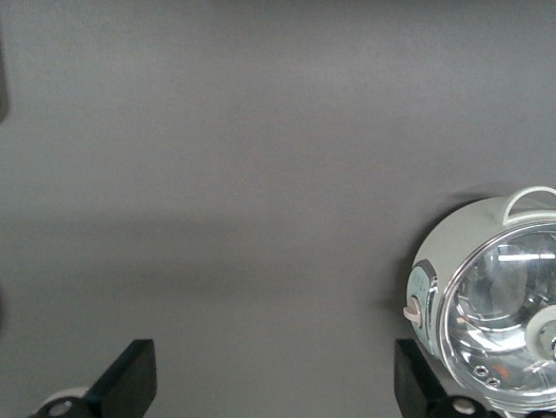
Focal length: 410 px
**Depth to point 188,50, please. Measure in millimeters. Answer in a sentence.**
Point 188,50 sits about 527 millimeters away.

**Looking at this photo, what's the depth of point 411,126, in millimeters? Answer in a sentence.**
It's about 535 millimeters away.

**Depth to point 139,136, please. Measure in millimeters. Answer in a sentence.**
I'd say 557 millimeters.

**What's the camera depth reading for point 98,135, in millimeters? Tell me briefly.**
About 559 millimeters from the camera.

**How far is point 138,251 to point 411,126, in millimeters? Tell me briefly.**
approx 420 millimeters

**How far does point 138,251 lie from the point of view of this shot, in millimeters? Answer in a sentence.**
The depth is 596 millimeters.

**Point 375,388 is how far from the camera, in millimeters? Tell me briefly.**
Close to 631 millimeters.

